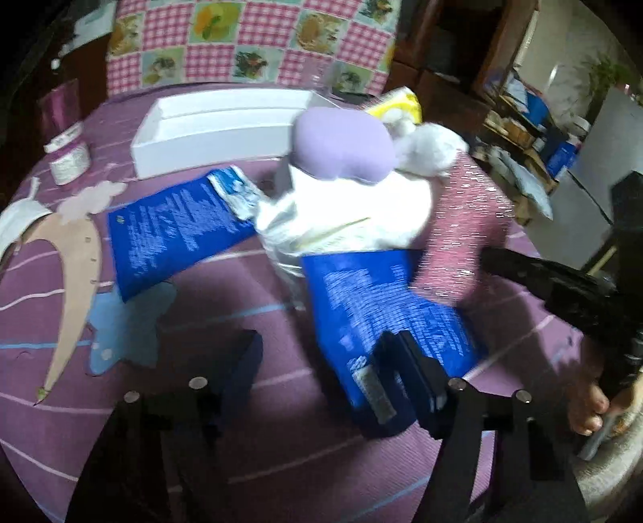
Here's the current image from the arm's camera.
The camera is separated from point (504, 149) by 1.059 metres.
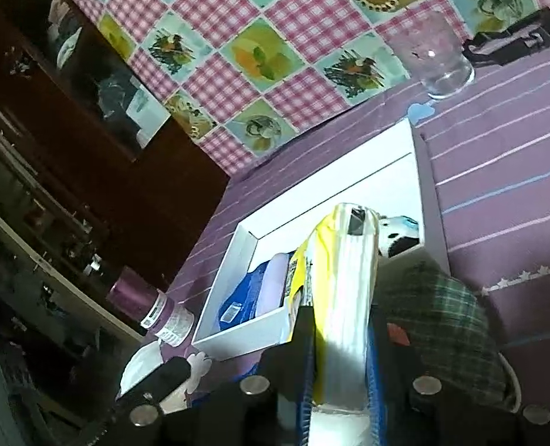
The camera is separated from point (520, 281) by 0.176 metres.
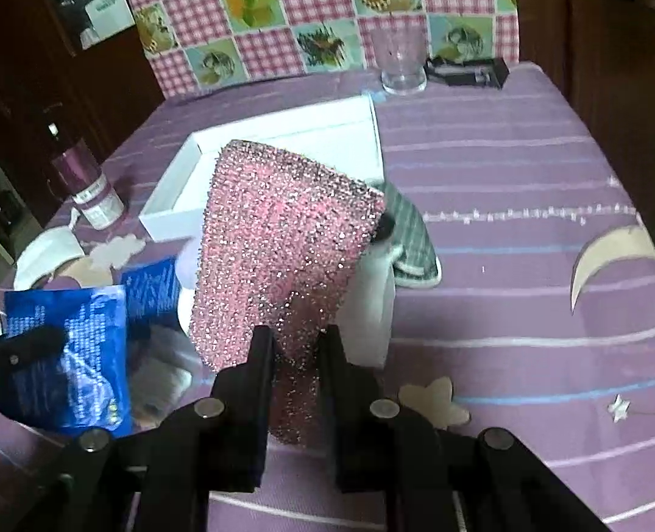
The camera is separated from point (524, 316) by 0.243 metres.
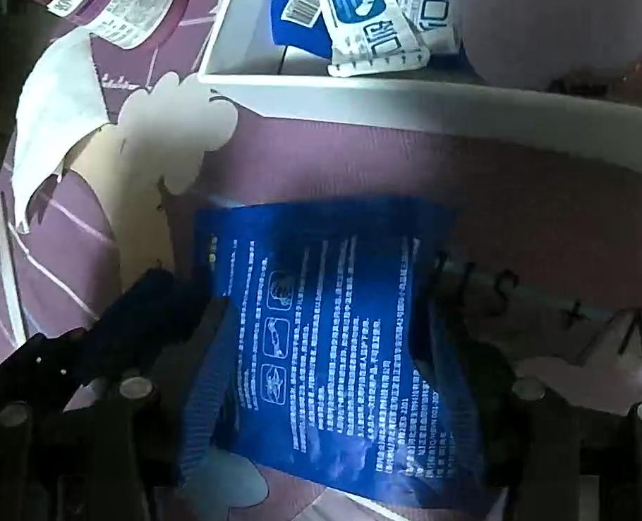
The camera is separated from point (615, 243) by 0.102 metres.
